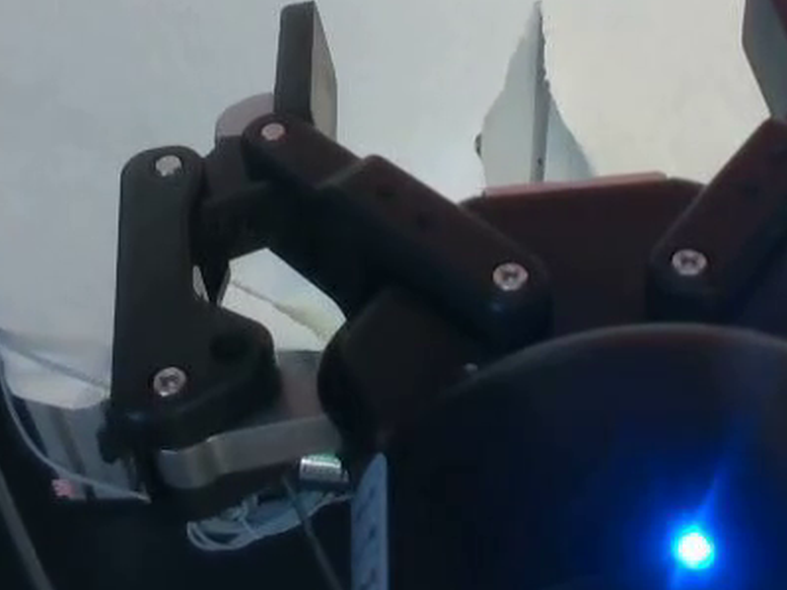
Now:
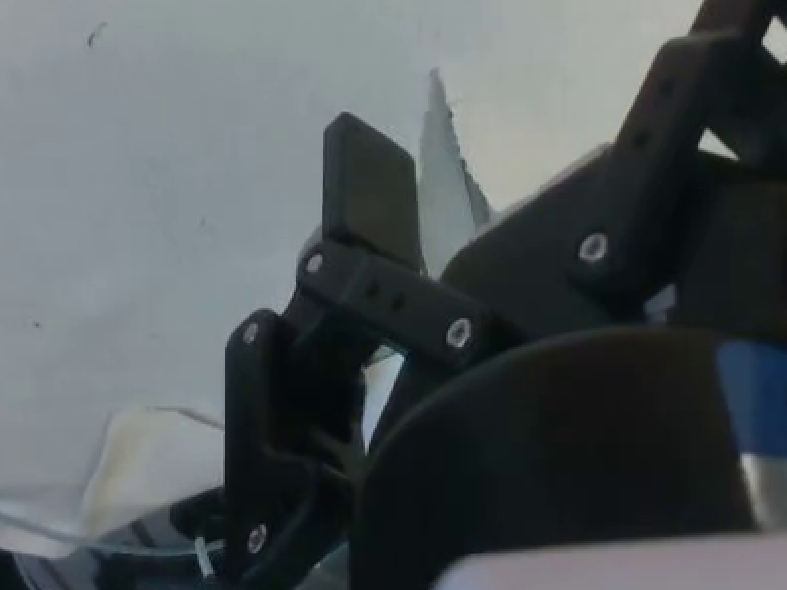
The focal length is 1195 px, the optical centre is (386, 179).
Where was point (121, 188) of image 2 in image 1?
[238, 72]
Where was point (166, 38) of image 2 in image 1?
out of view
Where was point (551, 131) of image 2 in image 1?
[620, 66]
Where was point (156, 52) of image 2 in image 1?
out of view
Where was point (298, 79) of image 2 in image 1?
out of view
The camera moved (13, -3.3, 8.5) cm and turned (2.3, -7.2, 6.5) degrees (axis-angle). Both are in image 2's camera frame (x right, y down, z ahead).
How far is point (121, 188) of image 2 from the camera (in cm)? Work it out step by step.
Same point in image 1: (238, 72)
Lens distortion: small
Corrected for the turn = (238, 72) rotated by (-2.3, 7.2, -6.5) degrees = (380, 130)
Disparity in x = 380 - 121 = 259 px
Pixels from centre = 380 - 386 = -6 px
Depth = (focal length * move right - pixels from centre * move ahead) / disparity = (1195 * 13 - (-6) * 8.5) / 259 = (15535 - (-51)) / 259 = 15586 / 259 = 60.2 cm
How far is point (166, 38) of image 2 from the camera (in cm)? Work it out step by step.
Same point in image 1: out of view, so can't triangulate
Depth by eye ~ 54.1 cm
